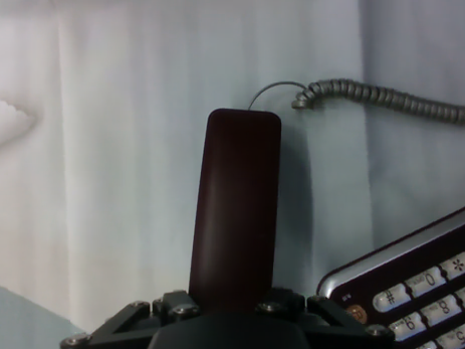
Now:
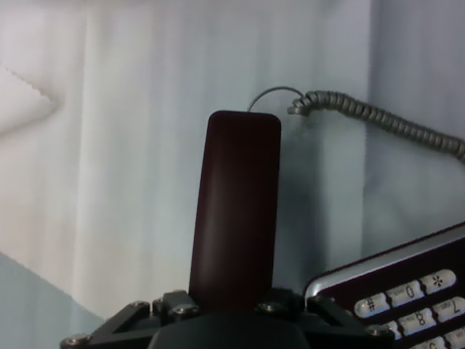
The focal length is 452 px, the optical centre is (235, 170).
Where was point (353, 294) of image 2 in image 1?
[370, 287]
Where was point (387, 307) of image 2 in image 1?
[407, 298]
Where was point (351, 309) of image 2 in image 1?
[368, 304]
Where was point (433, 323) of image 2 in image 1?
[458, 310]
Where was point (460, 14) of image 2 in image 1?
out of view
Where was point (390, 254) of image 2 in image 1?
[404, 242]
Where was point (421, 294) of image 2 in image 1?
[442, 280]
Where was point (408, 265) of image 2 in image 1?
[425, 251]
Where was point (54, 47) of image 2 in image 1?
[27, 59]
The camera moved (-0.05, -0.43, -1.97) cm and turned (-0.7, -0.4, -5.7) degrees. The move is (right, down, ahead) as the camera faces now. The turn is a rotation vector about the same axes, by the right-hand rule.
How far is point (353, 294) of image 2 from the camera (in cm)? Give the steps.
Same point in image 1: (370, 287)
Lens distortion: small
Corrected for the turn = (370, 287) rotated by (0.7, 0.4, 5.7) degrees = (361, 294)
Parallax in x = 361 - 353 = 8 px, too small to triangulate
Depth by eye ≈ 29.4 cm
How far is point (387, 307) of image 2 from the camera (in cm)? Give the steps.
Same point in image 1: (407, 298)
Lens distortion: small
Corrected for the turn = (407, 298) rotated by (0.7, 0.4, 5.7) degrees = (397, 309)
Parallax in x = 397 - 387 = 10 px
Pixels from centre = 397 - 235 = 162 px
Depth = (focal length × move right - pixels from centre × move ahead) / parallax = (452 × (-0.05) - 162 × (-1.97)) / 10 = (-22.6 - (-319.14)) / 10 = 296.54 / 10 = 29.7 cm
